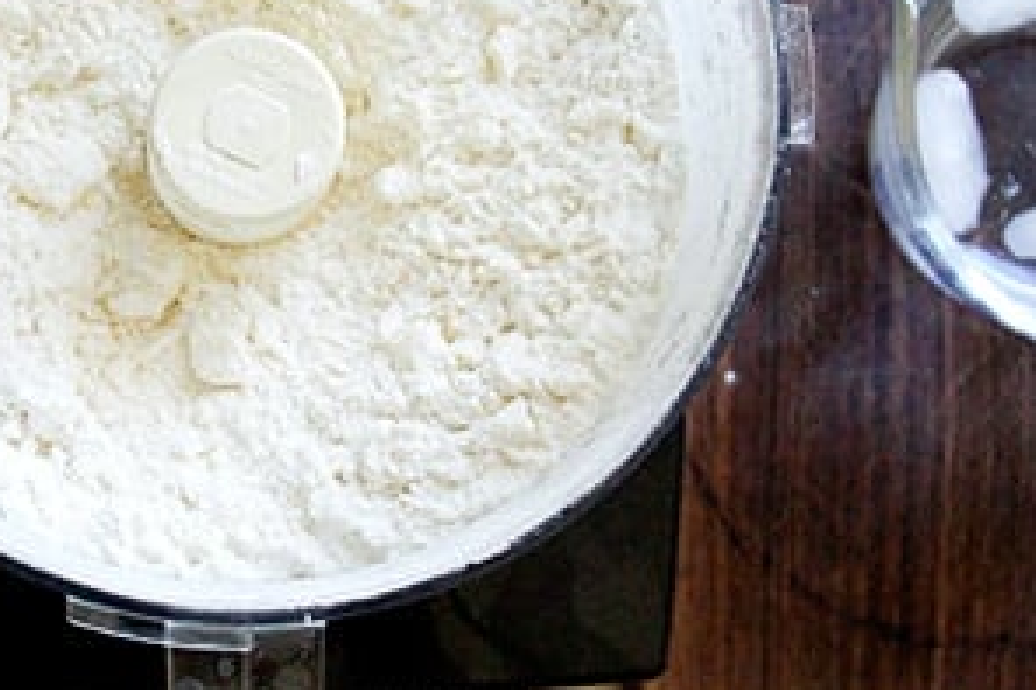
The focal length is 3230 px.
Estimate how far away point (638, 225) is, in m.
0.674
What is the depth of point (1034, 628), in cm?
75.2
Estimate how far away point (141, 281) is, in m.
0.680
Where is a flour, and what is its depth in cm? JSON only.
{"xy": [75, 225], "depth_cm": 68.3}
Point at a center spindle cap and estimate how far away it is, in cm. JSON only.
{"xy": [246, 134], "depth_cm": 67.2}
